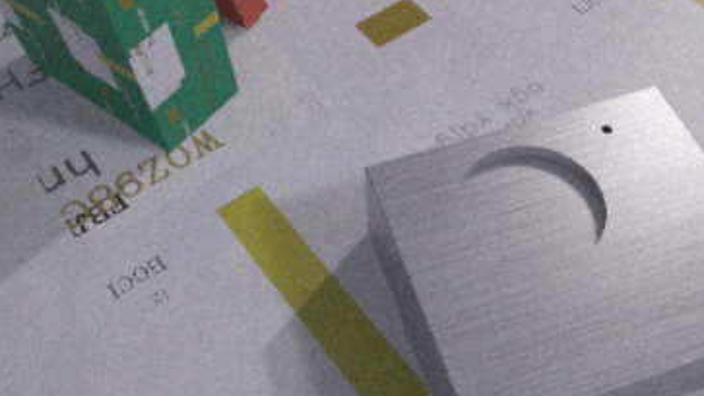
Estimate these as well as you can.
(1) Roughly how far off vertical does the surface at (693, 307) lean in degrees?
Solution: 90
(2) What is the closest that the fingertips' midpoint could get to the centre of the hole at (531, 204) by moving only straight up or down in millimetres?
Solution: 103
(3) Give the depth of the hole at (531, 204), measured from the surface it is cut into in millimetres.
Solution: 4
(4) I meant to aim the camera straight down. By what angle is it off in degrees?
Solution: 35
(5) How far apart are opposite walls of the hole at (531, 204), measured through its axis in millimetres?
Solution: 45
